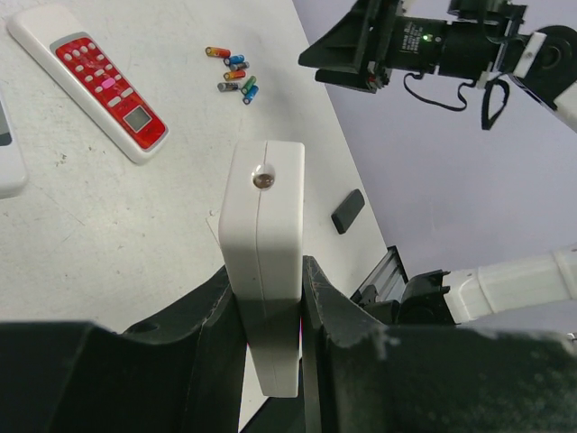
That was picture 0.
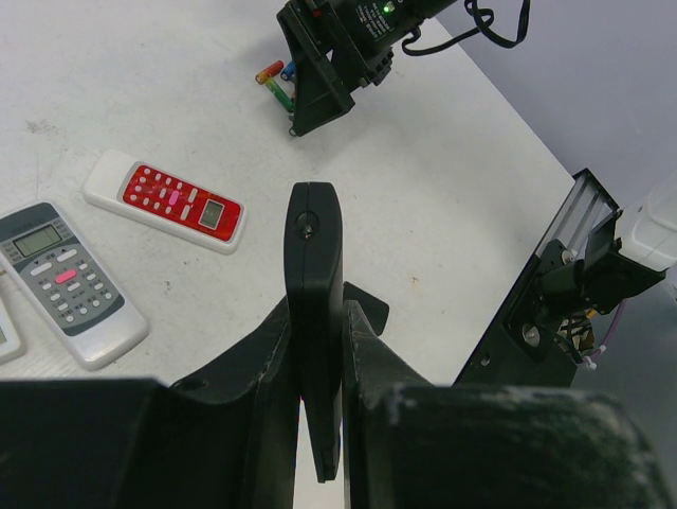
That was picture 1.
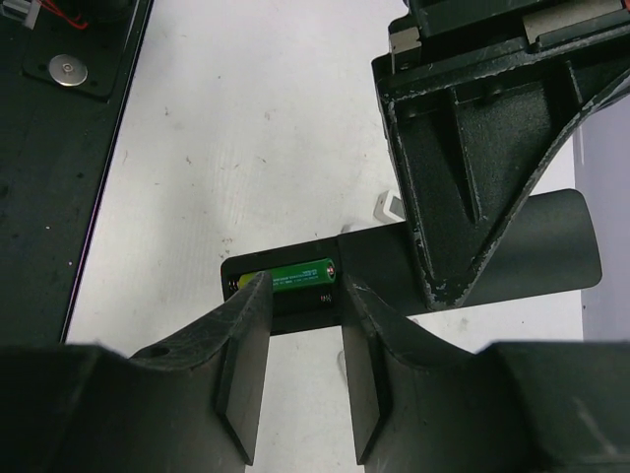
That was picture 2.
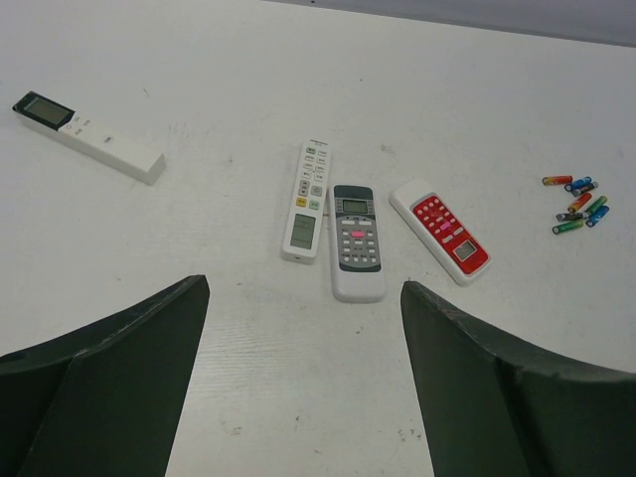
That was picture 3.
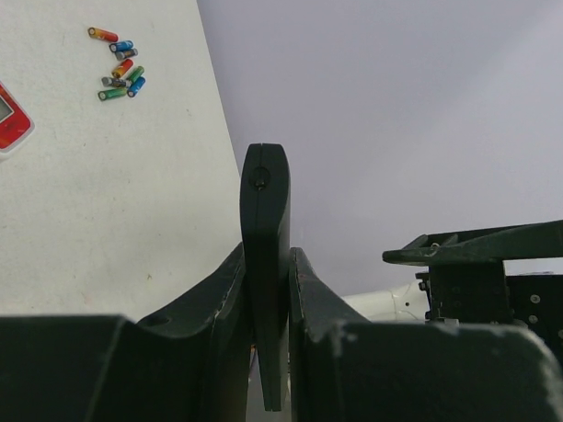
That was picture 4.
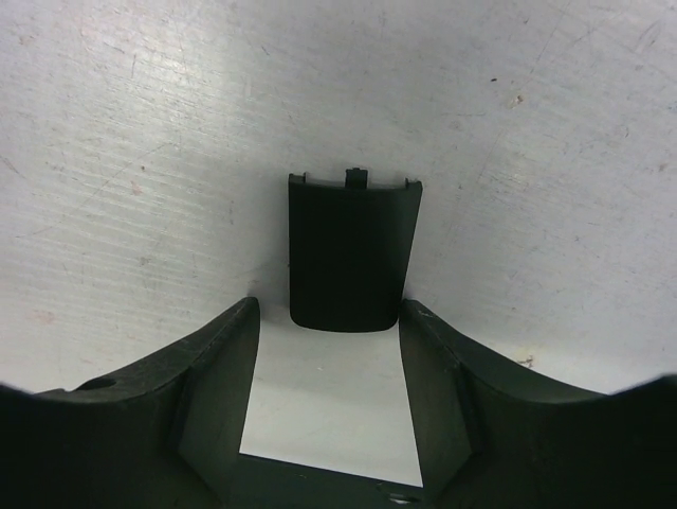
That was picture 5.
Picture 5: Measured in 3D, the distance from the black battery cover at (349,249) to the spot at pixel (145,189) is 6.4 centimeters.
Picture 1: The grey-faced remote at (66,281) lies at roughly 30.4 centimeters from the camera.
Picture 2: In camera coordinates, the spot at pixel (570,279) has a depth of 14.1 centimeters.
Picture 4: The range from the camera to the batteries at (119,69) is 43.9 centimeters.
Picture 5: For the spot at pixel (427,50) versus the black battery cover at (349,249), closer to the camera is the spot at pixel (427,50).
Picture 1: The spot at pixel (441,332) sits 46.6 centimeters from the camera.
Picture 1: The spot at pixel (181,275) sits 36.0 centimeters from the camera.
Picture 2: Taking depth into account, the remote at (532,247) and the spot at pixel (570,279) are 1.8 centimeters apart.
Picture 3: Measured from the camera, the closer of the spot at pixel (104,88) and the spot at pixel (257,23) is the spot at pixel (104,88).
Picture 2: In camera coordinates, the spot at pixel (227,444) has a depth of 7.5 centimeters.
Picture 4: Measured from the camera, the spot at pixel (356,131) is 79.2 centimeters away.
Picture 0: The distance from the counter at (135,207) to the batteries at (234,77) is 25.7 centimeters.
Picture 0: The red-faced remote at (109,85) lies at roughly 28.9 centimeters from the camera.
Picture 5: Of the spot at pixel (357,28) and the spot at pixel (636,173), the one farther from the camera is the spot at pixel (636,173).
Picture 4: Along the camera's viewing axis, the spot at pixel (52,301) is 30.1 centimeters out.
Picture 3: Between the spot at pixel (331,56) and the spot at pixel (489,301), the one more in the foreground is the spot at pixel (489,301).
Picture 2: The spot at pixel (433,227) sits 14.4 centimeters from the camera.
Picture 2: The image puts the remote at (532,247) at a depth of 14.1 centimeters.
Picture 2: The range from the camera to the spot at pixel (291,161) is 43.5 centimeters.
